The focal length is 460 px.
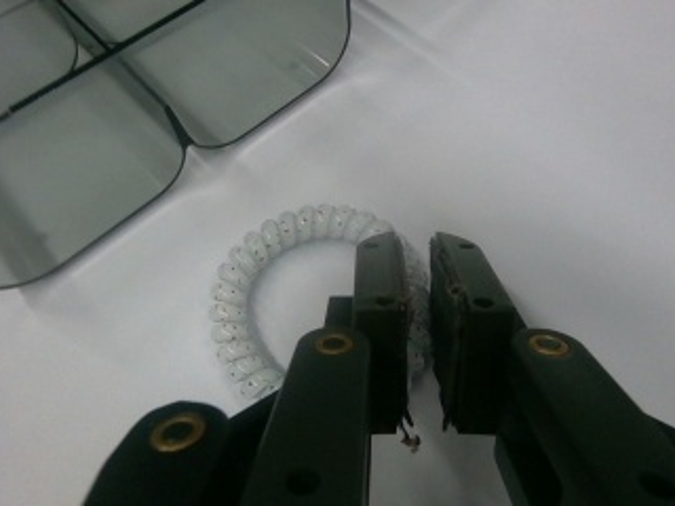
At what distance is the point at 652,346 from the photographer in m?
0.105

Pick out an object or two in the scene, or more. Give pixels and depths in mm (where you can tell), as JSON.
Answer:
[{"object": "coiled hair tie", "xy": [243, 275]}, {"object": "box", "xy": [81, 127], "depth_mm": 142}]

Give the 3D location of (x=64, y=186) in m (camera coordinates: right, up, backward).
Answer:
(-0.076, 0.019, -0.132)

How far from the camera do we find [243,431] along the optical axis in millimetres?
65

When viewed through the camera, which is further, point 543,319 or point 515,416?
point 543,319

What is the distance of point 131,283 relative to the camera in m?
0.122

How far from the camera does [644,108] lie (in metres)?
0.135

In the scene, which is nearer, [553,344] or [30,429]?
[553,344]

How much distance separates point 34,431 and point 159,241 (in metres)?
0.052

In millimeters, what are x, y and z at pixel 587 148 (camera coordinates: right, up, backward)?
(74, 31, -130)

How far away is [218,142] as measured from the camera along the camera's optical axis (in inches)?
5.42

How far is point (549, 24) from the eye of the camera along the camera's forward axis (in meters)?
0.154

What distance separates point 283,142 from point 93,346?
0.244 feet

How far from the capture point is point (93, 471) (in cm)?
10.4

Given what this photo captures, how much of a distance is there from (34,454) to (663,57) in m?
0.210

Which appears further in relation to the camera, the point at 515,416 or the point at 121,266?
the point at 121,266

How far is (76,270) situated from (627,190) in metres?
0.151

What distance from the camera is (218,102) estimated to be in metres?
0.144
